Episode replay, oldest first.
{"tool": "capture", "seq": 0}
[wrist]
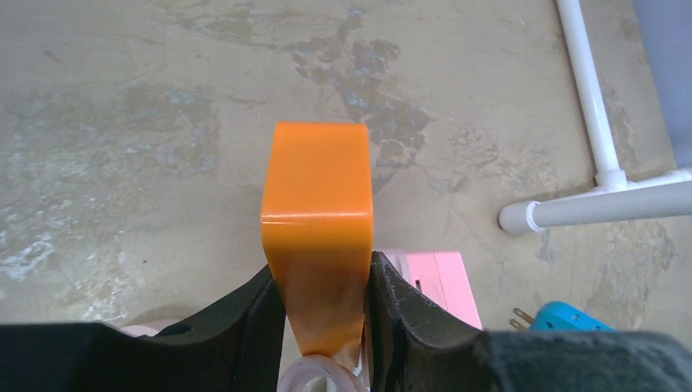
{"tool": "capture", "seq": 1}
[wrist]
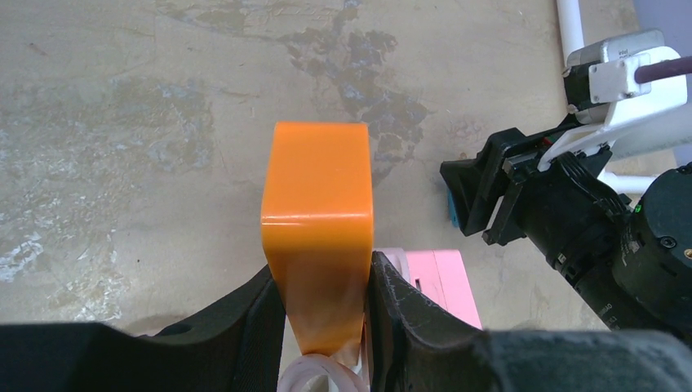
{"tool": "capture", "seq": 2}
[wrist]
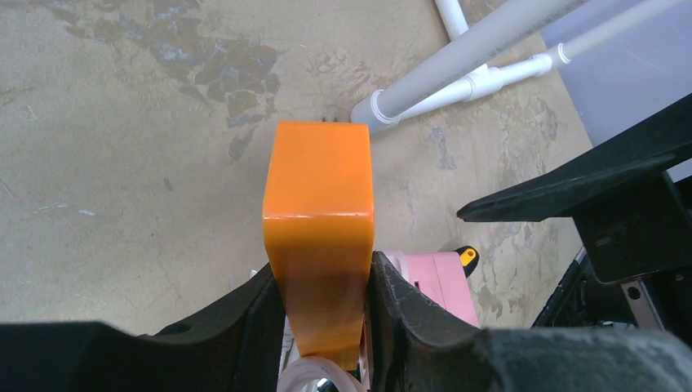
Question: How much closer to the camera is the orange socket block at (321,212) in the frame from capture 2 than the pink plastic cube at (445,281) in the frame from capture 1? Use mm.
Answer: 92 millimetres.

